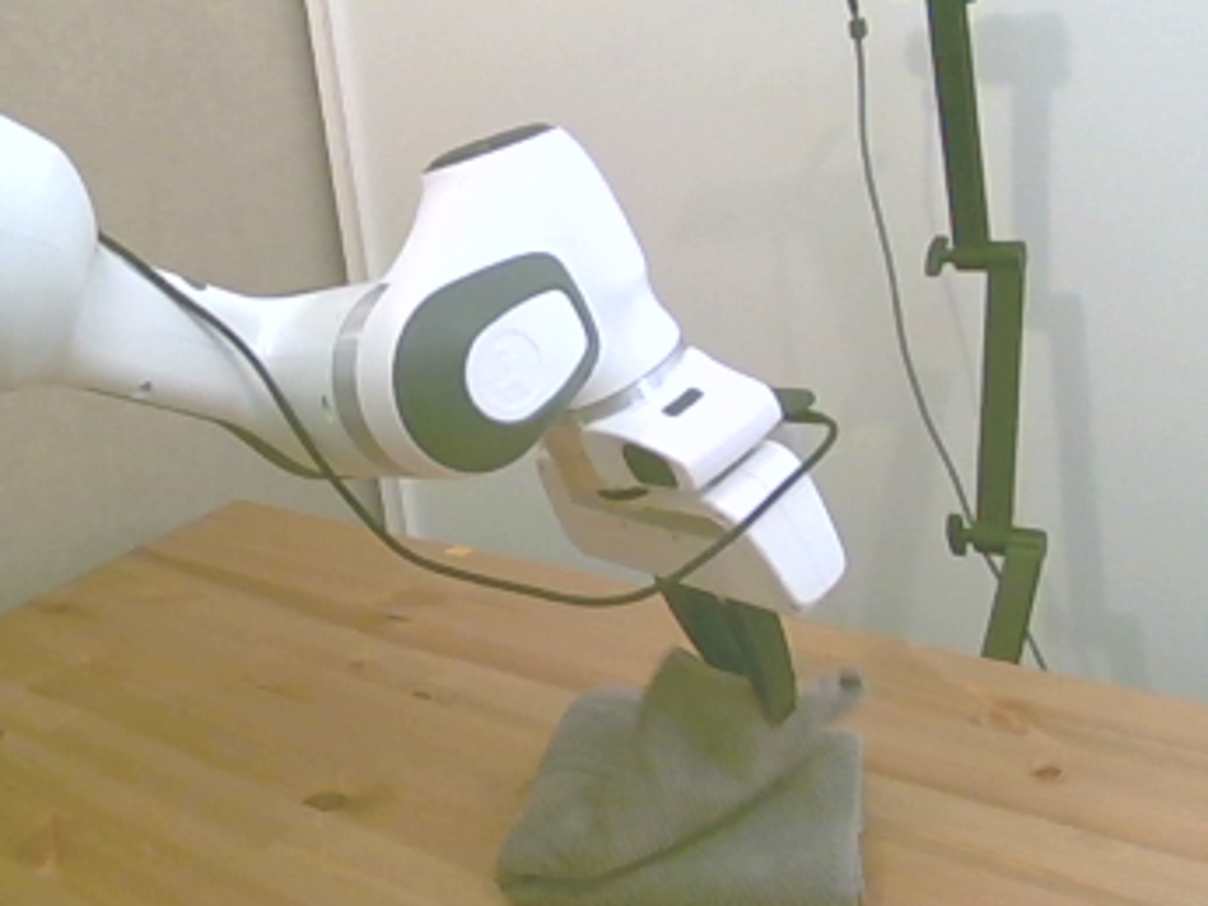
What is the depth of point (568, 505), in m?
0.784
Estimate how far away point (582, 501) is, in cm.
76.7
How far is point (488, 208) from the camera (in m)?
0.621
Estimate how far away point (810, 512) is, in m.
0.633
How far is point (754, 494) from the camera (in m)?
0.626
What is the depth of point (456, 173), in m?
0.631
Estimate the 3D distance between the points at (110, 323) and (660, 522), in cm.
29.2
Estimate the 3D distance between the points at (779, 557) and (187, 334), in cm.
28.8
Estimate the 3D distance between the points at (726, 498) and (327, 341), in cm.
19.4
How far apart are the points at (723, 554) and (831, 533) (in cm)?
5.5
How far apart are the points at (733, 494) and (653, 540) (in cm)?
10.5
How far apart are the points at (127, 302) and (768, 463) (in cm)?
29.8
